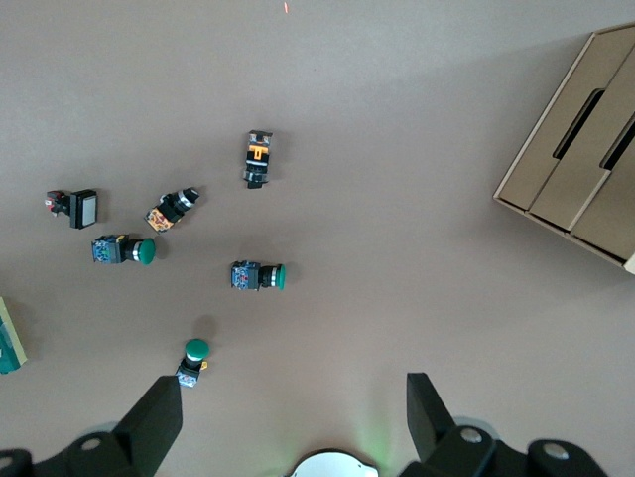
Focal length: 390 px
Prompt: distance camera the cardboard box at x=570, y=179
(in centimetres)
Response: ~43 cm

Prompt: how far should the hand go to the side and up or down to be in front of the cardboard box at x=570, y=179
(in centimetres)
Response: right 30 cm, up 10 cm

